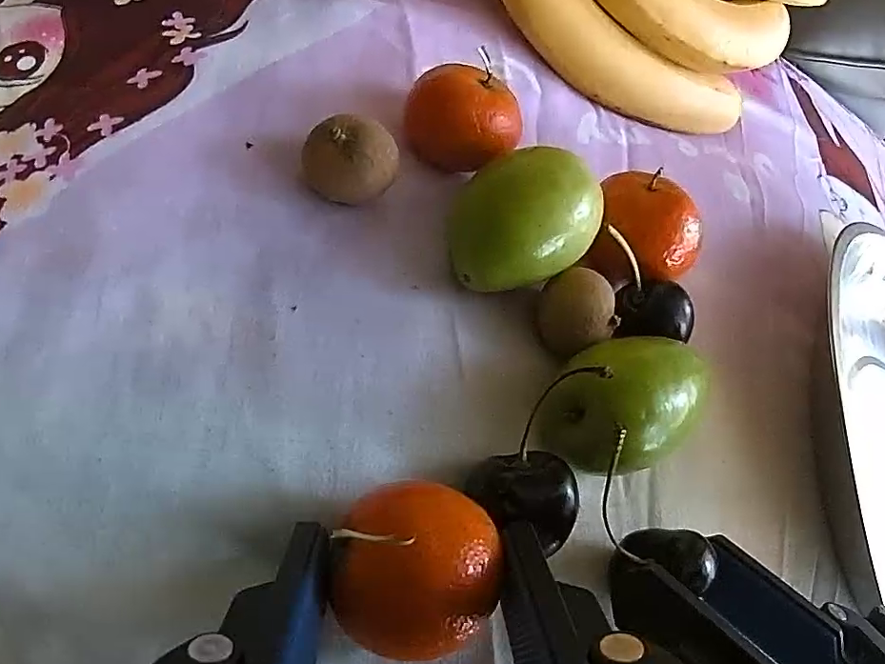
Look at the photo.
Could you tell me whether the orange near (418, 593) would fit into a gap 2 centimeters wide? Answer in JSON. -> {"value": false}
So which is further, the green fruit near (524, 218) or the orange near (418, 593)? Answer in JSON. -> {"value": "green fruit"}
Give me the range from the camera to the cartoon-printed bed sheet near (21, 47). In cm, please. Answer in JSON. -> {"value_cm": 14.3}
